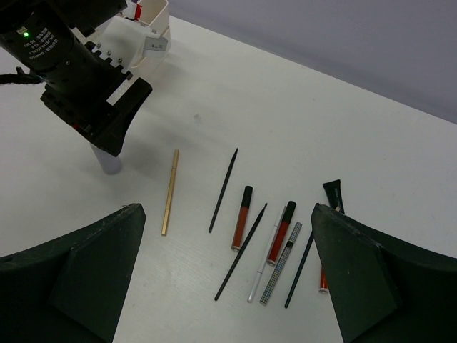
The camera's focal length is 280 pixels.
To be placed on the gold pencil @ (176, 151), does the checkered pencil @ (267, 293) have to go down or up in the frame?
[A] down
[B] up
B
Determine if the gold pencil @ (176, 151) sits right or left of the checkered pencil @ (267, 293) in the picture.
[A] left
[B] right
A
Is the gripper's fingertip position past the gold pencil @ (176, 151) after moving 5 inches forward?
[A] Yes
[B] No
B
